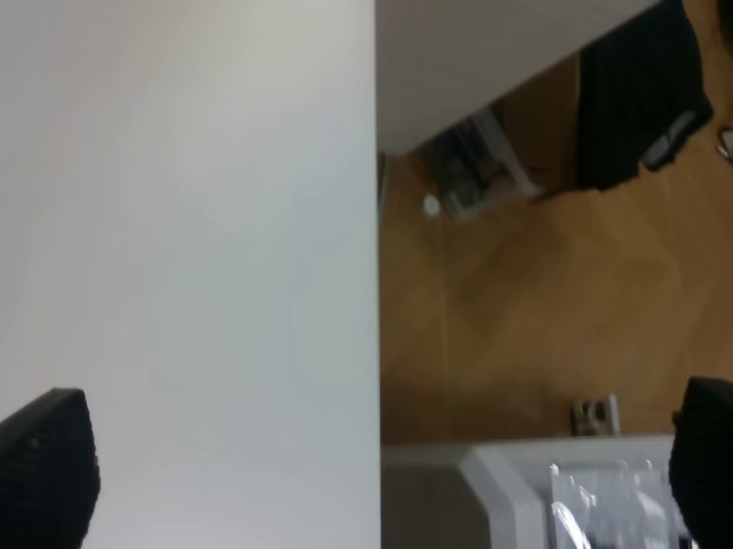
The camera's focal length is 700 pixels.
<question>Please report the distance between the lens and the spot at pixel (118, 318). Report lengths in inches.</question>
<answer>About 13.4 in</answer>
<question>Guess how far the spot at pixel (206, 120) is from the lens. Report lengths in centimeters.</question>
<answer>About 39.3 cm</answer>
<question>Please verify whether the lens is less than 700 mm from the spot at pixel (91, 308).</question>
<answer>Yes</answer>
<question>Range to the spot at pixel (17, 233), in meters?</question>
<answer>About 0.321 m</answer>
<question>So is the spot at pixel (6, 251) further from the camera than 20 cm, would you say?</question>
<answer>Yes</answer>
